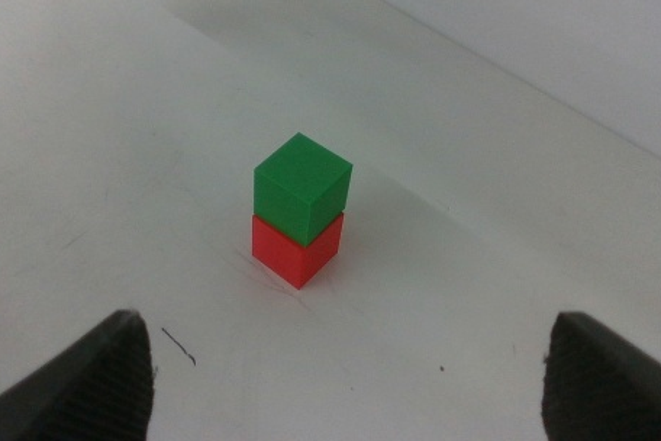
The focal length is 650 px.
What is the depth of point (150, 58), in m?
0.677
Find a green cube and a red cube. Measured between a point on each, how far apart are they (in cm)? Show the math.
Green cube: pixel (305, 183), depth ≈ 44.6 cm
Red cube: pixel (296, 251), depth ≈ 48.1 cm
Offset in the image plane ≈ 5.1 cm
Depth offset = 48.1 − 44.6 = 3.5 cm
Straight-line distance = √(offset in the image plane² + depth offset²) = √(5.1² + 3.5²) = 6.2 cm
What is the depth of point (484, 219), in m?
0.573
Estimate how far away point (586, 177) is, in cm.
62.1
